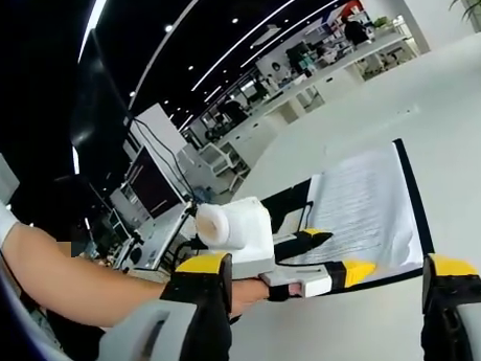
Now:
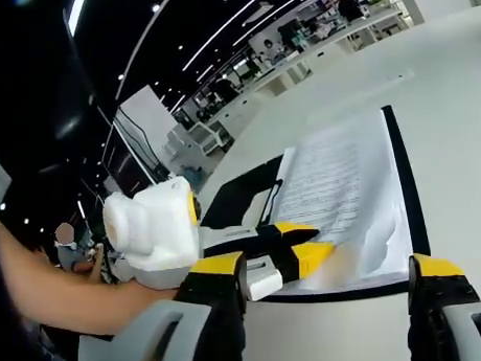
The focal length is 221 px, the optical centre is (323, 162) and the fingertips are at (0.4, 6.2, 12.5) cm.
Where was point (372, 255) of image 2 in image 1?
[396, 253]
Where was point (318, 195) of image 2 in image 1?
[346, 212]
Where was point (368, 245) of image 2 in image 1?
[393, 247]
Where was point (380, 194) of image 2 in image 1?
[399, 211]
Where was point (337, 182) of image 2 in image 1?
[361, 202]
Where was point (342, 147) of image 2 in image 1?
[363, 174]
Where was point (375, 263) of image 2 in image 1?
[400, 258]
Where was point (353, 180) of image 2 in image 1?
[375, 200]
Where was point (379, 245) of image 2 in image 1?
[402, 247]
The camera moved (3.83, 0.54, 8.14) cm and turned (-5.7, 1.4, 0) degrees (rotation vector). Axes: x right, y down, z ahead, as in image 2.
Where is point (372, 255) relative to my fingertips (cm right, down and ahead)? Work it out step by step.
Same point in image 1: (396, 253)
Lens distortion: too large to triangulate
Estimated depth ≈ 17.6 cm
Right of the camera ≈ 4.2 cm
Down from the camera ≈ 8.0 cm
Offset = (right, down, depth) - fingertips = (4.2, 8.0, 17.6) - (0.4, 6.2, 12.5) = (3.8, 1.8, 5.1) cm
Would the fingertips close on that exact spot? no
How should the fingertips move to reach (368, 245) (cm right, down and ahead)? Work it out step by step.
Same point in image 1: (393, 247)
Lens distortion: too large to triangulate
Estimated depth ≈ 18.6 cm
Right of the camera ≈ 4.1 cm
Down from the camera ≈ 7.4 cm
Offset = (right, down, depth) - fingertips = (4.1, 7.4, 18.6) - (0.4, 6.2, 12.5) = (3.7, 1.2, 6.1) cm
Would the fingertips close on that exact spot? no
